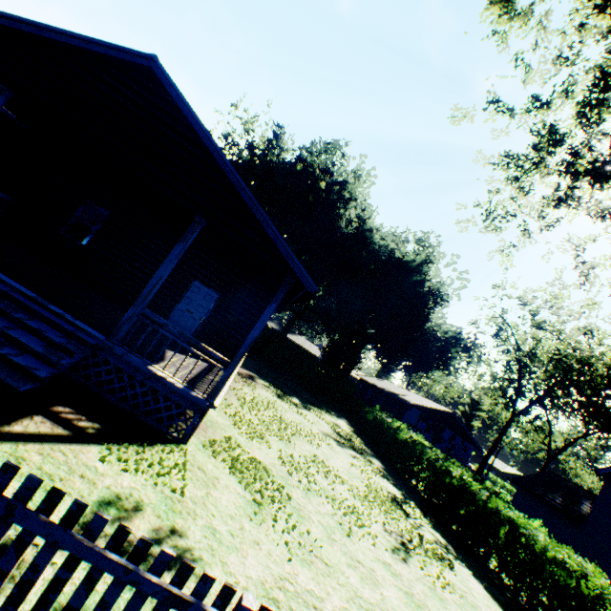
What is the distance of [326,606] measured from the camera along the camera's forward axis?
4.85 m

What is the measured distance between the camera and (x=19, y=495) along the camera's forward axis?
7.57 feet

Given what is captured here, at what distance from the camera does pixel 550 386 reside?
36656 mm

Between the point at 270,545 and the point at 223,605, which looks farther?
the point at 270,545

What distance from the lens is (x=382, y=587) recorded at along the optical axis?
20.6 ft

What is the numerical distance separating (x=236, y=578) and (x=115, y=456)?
8.87 ft

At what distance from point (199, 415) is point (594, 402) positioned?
42888 millimetres

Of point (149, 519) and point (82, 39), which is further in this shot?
point (82, 39)

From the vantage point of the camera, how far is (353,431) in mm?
22734

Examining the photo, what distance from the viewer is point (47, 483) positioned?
3.93 meters

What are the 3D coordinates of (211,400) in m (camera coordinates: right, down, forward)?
(-2.11, 2.13, 6.86)

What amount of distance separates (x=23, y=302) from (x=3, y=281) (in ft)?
2.51

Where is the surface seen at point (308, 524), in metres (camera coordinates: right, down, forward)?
(0.07, 4.90, 6.83)

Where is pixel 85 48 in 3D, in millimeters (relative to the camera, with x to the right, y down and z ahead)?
(-4629, -5412, 6426)

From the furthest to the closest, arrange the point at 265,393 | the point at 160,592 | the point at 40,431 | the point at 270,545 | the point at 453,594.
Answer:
the point at 265,393
the point at 453,594
the point at 270,545
the point at 40,431
the point at 160,592

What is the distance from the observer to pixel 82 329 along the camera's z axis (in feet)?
21.3

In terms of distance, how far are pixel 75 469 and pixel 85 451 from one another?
48 cm

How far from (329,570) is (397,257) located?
37.9 m

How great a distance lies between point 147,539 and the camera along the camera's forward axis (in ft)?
7.90

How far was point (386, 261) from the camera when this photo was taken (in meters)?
42.8

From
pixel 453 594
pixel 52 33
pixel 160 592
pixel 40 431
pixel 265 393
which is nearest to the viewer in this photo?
pixel 160 592

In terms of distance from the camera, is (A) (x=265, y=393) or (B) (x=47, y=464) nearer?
(B) (x=47, y=464)

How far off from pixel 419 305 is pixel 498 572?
2831 cm
